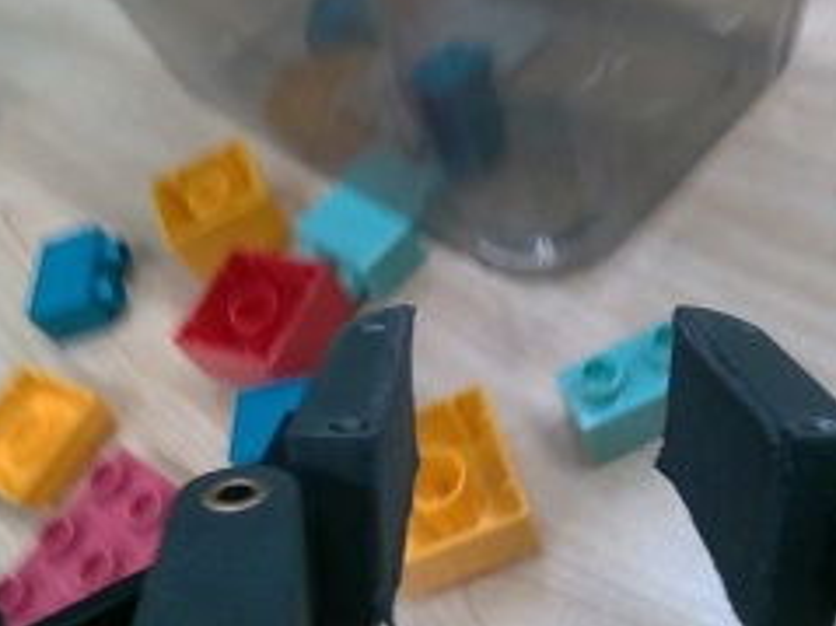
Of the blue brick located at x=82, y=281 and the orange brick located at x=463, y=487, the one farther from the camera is the blue brick.
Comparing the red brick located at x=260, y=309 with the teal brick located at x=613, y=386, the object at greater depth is the red brick.
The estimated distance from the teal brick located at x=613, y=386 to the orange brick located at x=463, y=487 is 4 cm.
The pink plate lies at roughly 18 cm from the camera.
